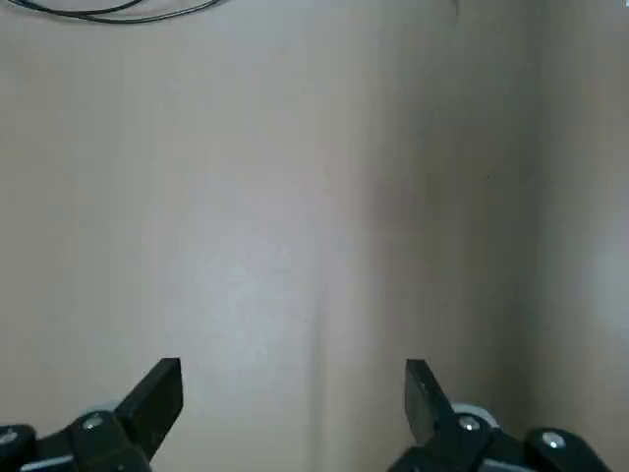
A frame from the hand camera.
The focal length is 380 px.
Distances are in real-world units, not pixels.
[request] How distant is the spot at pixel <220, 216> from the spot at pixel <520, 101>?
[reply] Approx. 51.5 cm.
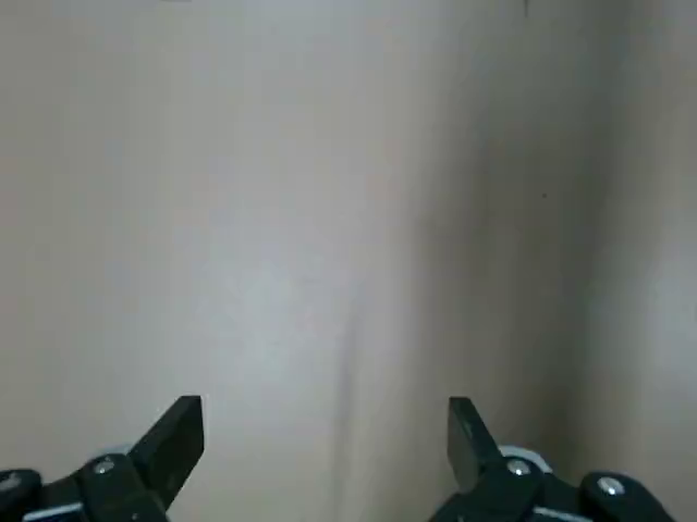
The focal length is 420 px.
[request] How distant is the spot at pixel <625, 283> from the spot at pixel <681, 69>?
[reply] Approx. 31.7 cm.
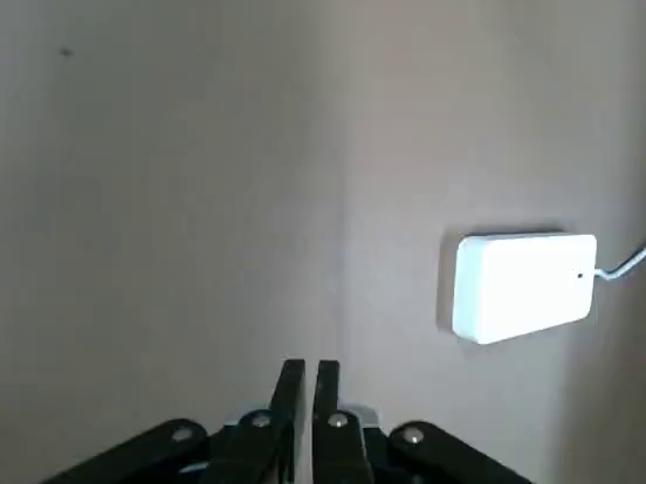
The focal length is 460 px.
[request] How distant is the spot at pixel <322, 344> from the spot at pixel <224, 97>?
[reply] Approx. 17.0 cm.
